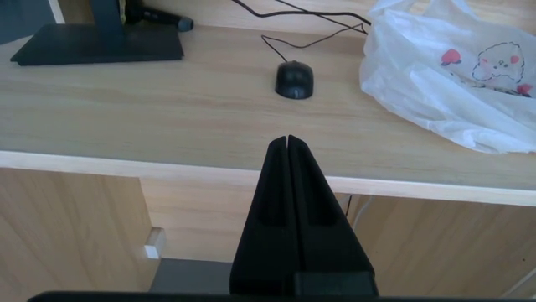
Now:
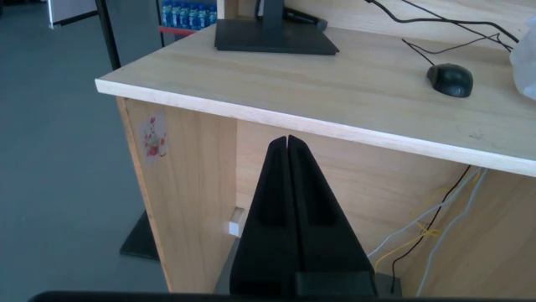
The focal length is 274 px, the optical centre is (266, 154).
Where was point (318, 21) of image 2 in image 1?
[180, 20]
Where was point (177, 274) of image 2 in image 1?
out of view
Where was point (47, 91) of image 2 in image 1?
out of view
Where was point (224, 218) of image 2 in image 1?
[135, 243]
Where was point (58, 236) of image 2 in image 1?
out of view
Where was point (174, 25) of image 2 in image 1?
hidden
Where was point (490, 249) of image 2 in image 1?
[389, 236]
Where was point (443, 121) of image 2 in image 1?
[253, 131]
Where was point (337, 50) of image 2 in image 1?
[182, 54]
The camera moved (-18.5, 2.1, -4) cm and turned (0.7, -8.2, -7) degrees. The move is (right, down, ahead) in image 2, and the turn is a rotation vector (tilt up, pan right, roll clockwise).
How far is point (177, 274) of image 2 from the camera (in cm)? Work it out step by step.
Match in image 1: out of view, so can't triangulate
Depth: about 67.5 cm
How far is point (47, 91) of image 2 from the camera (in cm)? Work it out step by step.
Match in image 1: out of view, so can't triangulate
Depth: about 208.1 cm
